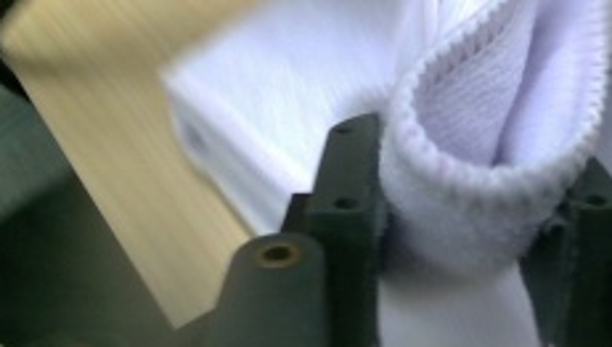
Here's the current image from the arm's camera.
What's the z-distance of the surface at (64, 255) from the camera in centimetres? A rough figure will do. Answer: About 32 centimeters.
From the camera, how far is the surface at (120, 35) in centimetres? A rough figure will do. Answer: About 28 centimeters.
How far is the surface at (459, 327) from me, looking through this camera in centimetres? A rough figure will do. Answer: About 14 centimeters.
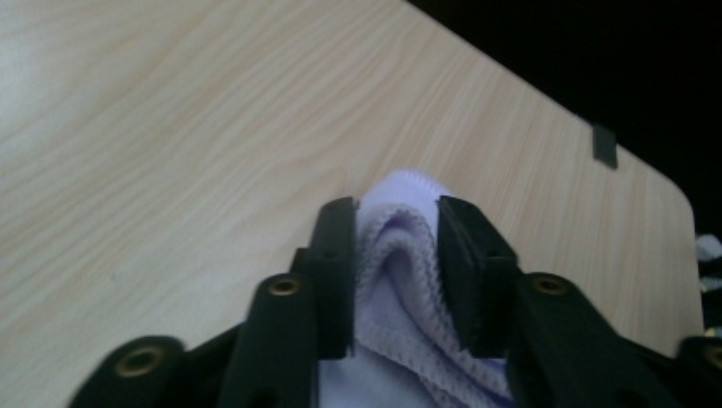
What's the z-distance of the surface at (688, 245) from the camera in centimetres? A rough figure will do. Answer: About 27 centimeters.
From the camera, how far is the surface at (264, 216) in centimetres? A rough figure will do. Answer: About 17 centimeters.
How far is the surface at (237, 19) from me, looking through this camera in centimetres? A rough figure will do. Answer: About 24 centimeters.
